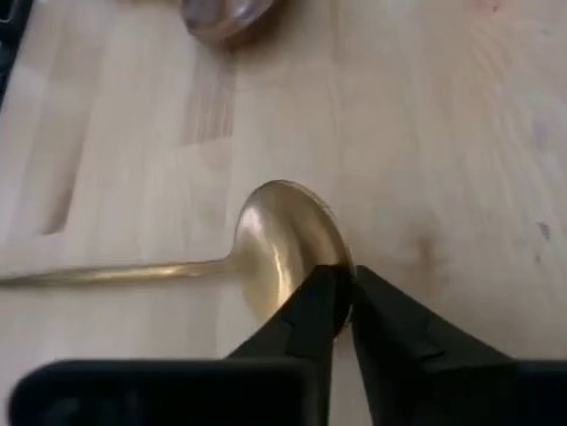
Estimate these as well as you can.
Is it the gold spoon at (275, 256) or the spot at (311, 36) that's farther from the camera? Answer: The spot at (311, 36)
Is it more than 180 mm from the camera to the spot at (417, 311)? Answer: No
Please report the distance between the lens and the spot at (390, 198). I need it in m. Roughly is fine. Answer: Roughly 0.12 m
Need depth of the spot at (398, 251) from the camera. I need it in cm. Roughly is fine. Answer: Roughly 11 cm
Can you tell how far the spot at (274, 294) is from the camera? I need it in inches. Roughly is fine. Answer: Roughly 5 in
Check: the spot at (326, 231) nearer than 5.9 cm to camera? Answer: No
